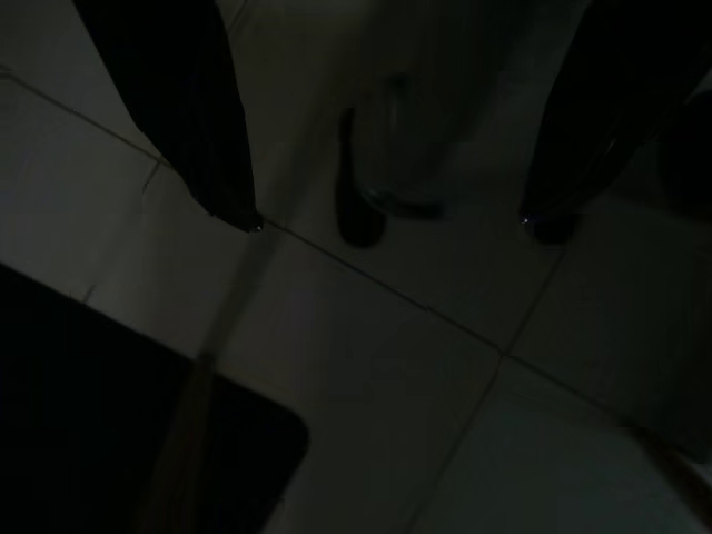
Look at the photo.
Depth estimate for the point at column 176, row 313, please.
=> 656 millimeters
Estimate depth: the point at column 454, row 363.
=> 676 millimeters
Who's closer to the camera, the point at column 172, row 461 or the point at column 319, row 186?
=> the point at column 172, row 461
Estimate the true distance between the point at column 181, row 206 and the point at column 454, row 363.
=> 471 millimeters
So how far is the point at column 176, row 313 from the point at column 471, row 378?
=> 456 millimeters
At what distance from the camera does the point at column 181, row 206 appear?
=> 650 millimeters
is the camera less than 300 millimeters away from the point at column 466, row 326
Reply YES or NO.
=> NO
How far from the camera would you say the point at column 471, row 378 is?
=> 678 millimeters
